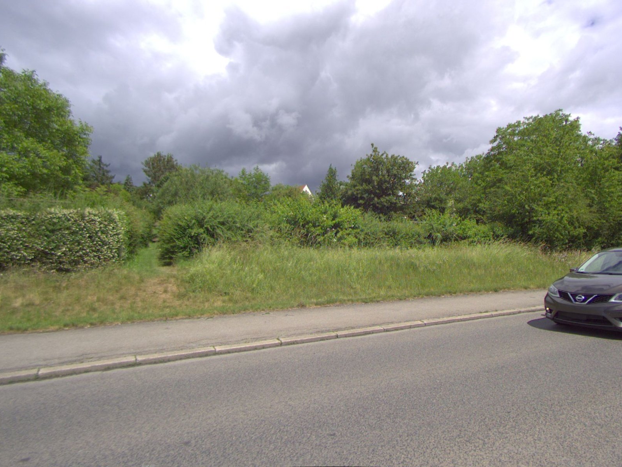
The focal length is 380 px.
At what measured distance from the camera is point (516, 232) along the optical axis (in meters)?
21.7

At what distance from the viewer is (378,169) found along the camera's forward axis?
27830mm

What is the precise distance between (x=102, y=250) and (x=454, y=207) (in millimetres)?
35811

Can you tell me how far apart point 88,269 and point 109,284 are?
75 centimetres

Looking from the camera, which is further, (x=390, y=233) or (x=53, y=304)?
(x=390, y=233)

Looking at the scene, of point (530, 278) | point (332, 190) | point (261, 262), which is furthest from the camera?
point (332, 190)

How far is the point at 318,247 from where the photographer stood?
15052 mm

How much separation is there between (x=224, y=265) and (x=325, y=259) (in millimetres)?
3448

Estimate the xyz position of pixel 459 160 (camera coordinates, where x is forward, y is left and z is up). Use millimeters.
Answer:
(54471, -21695, 10118)

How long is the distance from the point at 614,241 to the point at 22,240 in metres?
31.0

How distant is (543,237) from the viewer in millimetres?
21447

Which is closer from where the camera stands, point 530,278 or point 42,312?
point 42,312

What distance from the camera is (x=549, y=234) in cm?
2008

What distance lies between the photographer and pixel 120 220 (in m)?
10.9

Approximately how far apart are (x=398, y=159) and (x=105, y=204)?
20865 mm

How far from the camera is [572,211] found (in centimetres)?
1926

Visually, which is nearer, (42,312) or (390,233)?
(42,312)

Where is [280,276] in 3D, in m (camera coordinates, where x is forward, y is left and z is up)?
(11.45, 0.89, -1.24)

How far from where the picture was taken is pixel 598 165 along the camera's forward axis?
22155 millimetres

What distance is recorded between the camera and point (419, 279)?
521 inches

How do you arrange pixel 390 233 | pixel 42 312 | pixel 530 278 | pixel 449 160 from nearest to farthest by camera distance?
pixel 42 312 → pixel 530 278 → pixel 390 233 → pixel 449 160

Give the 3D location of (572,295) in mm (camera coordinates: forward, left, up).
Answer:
(7028, -5021, -1147)

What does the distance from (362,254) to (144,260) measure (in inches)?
334
